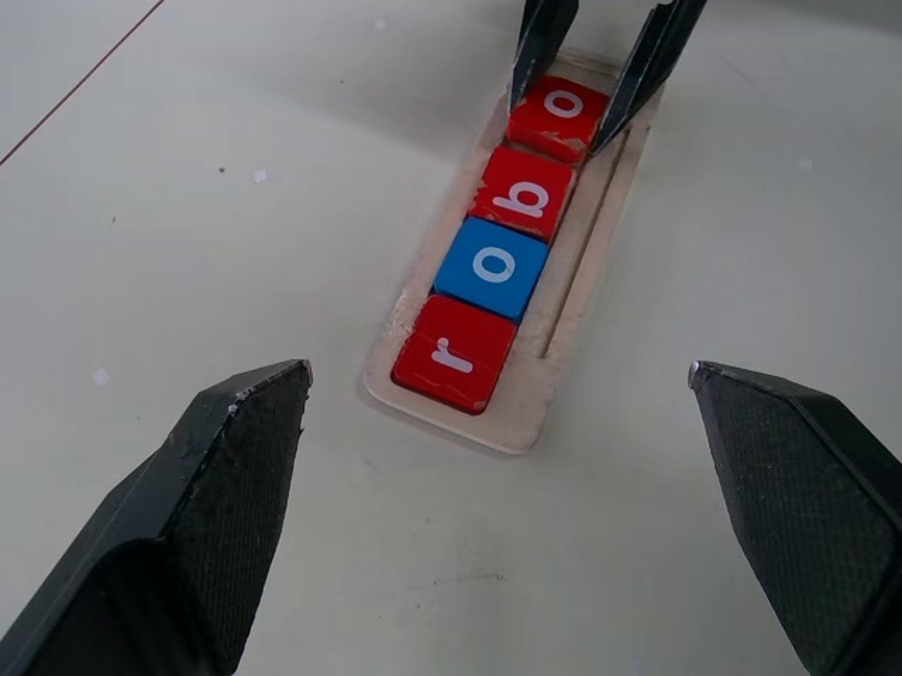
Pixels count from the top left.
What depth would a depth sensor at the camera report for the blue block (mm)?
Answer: The depth is 187 mm.
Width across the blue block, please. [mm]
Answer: I'd say 32 mm.
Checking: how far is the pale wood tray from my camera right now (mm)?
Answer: It's 173 mm away.
